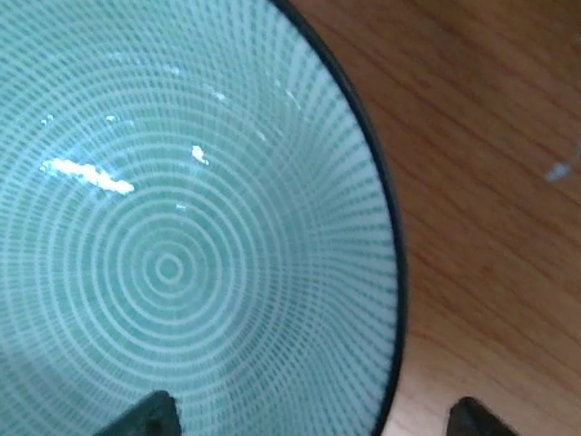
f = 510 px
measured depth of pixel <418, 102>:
119mm.
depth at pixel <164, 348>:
127mm.
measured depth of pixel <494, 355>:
119mm.
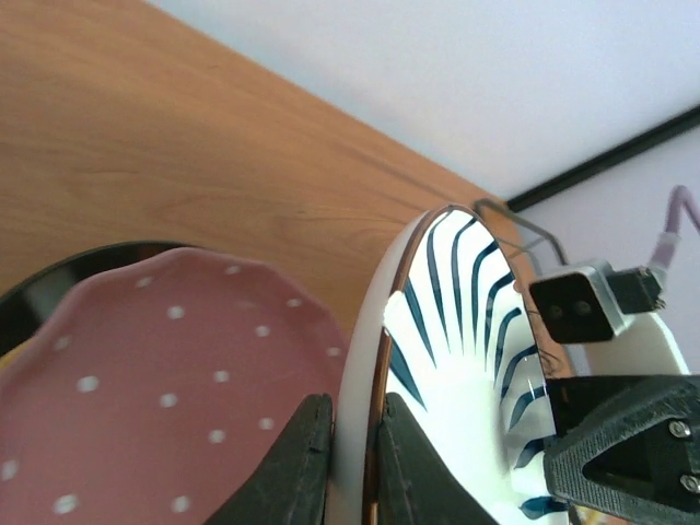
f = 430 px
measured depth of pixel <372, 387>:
82mm.
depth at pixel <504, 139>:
714mm.
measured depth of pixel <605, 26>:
522mm.
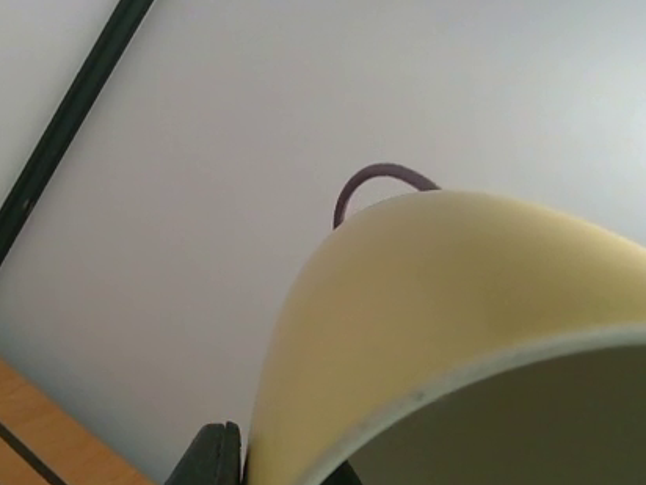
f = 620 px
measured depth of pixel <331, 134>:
798mm.
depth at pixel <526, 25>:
758mm.
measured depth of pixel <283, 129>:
809mm.
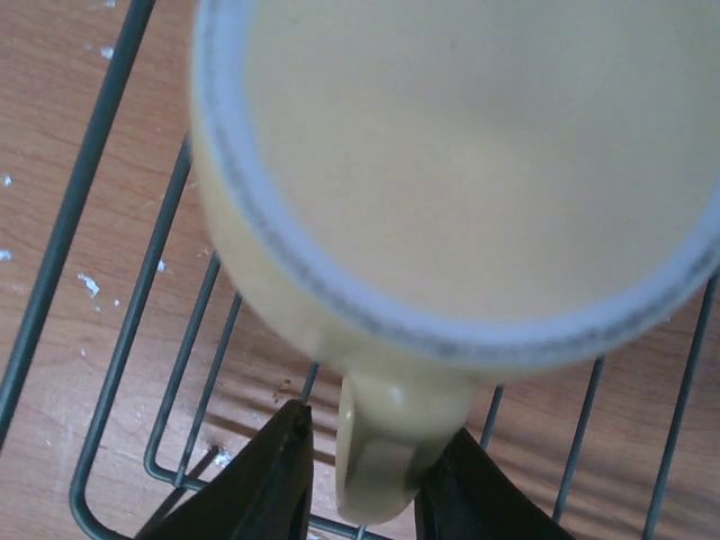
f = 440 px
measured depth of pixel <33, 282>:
160mm.
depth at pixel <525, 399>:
164mm.
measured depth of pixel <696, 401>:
166mm.
